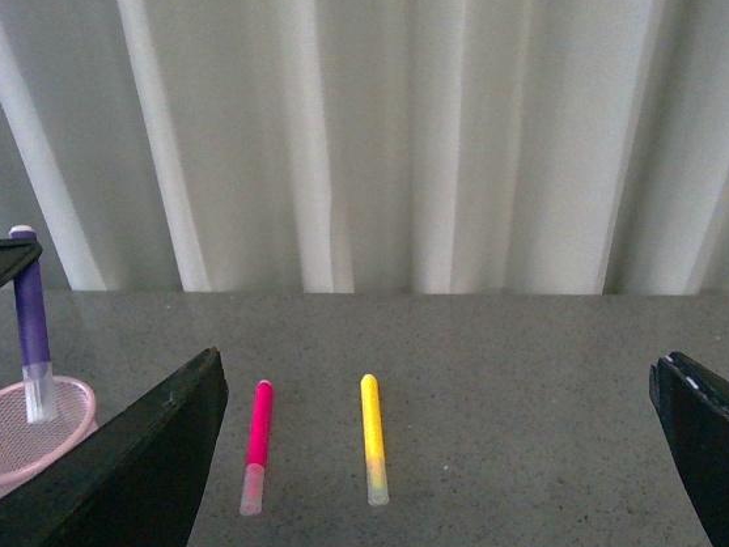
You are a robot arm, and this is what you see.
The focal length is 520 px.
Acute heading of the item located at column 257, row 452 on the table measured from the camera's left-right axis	87 degrees
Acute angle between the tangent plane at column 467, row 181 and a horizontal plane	89 degrees
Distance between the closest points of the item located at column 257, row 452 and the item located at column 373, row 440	8.0 centimeters
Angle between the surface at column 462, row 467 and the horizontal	0 degrees
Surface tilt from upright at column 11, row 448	37 degrees
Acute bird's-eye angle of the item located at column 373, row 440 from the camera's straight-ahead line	2 degrees
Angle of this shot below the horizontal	31 degrees
